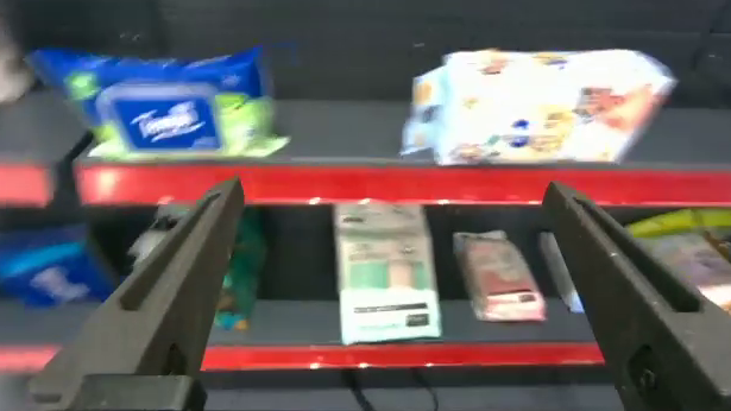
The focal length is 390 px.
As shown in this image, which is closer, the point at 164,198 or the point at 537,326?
the point at 164,198

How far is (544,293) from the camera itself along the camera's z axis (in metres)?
0.775

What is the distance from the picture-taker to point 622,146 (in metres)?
0.408

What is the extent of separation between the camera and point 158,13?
591 mm

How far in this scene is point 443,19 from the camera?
0.612m

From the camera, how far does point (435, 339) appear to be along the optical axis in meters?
0.686

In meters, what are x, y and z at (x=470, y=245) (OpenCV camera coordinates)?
(0.219, 0.085, 0.820)

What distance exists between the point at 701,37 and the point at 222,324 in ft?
3.101

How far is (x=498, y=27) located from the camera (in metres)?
0.624

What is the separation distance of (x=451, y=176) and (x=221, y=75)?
0.243 metres

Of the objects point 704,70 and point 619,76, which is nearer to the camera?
point 619,76

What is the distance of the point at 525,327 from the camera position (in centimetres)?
71.6

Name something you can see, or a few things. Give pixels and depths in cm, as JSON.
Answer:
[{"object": "blue pack", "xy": [165, 103], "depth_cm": 36.0}]

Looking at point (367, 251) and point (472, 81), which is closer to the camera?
point (472, 81)

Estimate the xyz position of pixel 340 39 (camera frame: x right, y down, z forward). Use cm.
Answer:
(-4.1, -26.3, 62.1)

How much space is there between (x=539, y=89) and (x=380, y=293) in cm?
43.6

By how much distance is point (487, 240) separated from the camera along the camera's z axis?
83.0 cm

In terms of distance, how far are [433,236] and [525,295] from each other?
0.728 feet
